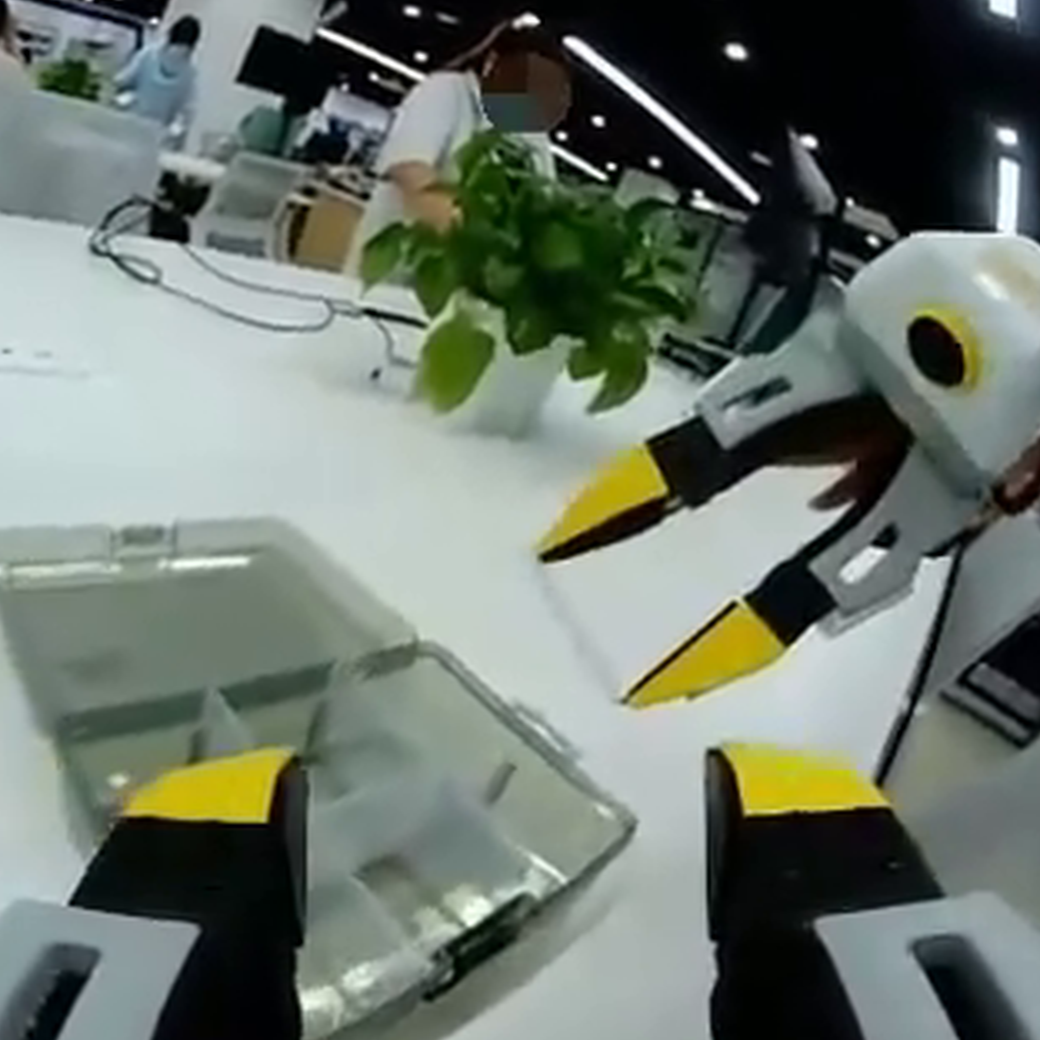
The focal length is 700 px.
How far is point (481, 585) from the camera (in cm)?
44.3
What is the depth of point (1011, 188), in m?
3.590
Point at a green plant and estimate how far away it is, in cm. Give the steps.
Pixel: (585, 268)
Endpoints: (425, 395), (616, 204)
Span in the image = √((616 - 425)² + (395 - 204)²) = 270 px
Actual span ≈ 27.5 cm
Distance from the camera = focal length · actual span / span in the image = 700 · 27.5 / 270 = 71.3 cm
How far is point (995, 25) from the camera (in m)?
2.412
